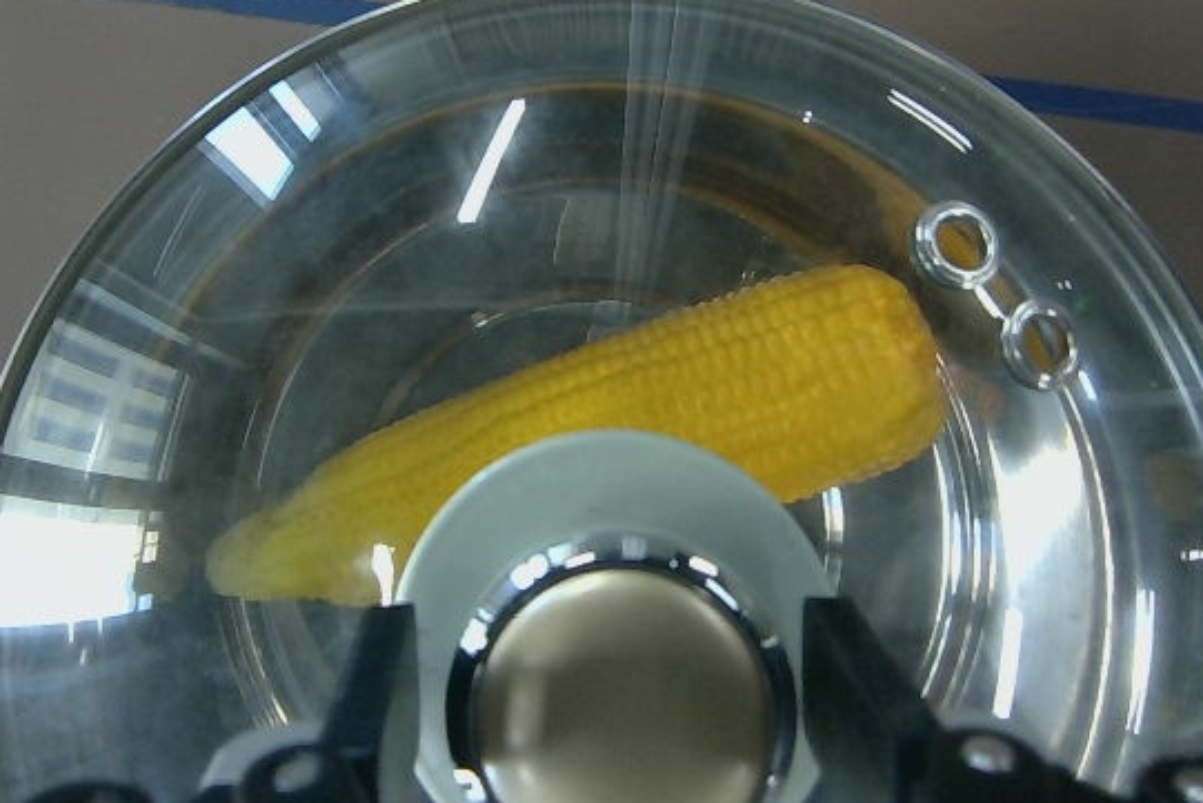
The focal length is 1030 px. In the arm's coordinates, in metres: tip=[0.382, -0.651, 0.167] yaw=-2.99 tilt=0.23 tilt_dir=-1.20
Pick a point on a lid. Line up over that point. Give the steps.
Lid: pixel (230, 350)
Going straight down, the gripper lands at: (608, 650)
Offset right in the picture ~ -0.082 m
Offset up in the picture ~ 0.051 m
Picture right, in the arm's axes = (cos(yaw), sin(yaw)) = (cos(-2.99), sin(-2.99)) = (-0.989, -0.151)
Picture up, in the arm's axes = (-sin(yaw), cos(yaw)) = (0.151, -0.989)
Move = offset right * picture right + offset up * picture up = -0.082 * (-0.989, -0.151) + 0.051 * (0.151, -0.989) = (0.089, -0.038) m
New position = tip + move = (0.382, -0.651) + (0.089, -0.038) = (0.471, -0.689) m
Distance to move = sqrt(0.089**2 + (-0.038)**2) = 0.097 m
Already lined up (within 0.02 m)? 0.097 >= 0.02, so no
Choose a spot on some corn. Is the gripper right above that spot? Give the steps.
Corn: pixel (799, 377)
Going straight down, the gripper lands at: (608, 650)
Offset right in the picture ~ 0.045 m
Offset up in the picture ~ 0.044 m
Picture right, in the arm's axes = (cos(yaw), sin(yaw)) = (cos(-2.99), sin(-2.99)) = (-0.989, -0.151)
Picture up, in the arm's axes = (-sin(yaw), cos(yaw)) = (0.151, -0.989)
Move = offset right * picture right + offset up * picture up = 0.045 * (-0.989, -0.151) + 0.044 * (0.151, -0.989) = (-0.038, -0.050) m
New position = tip + move = (0.382, -0.651) + (-0.038, -0.050) = (0.344, -0.701) m
Distance to move = sqrt((-0.038)**2 + (-0.050)**2) = 0.063 m
Lined up (within 0.02 m)? 0.063 >= 0.02, so no
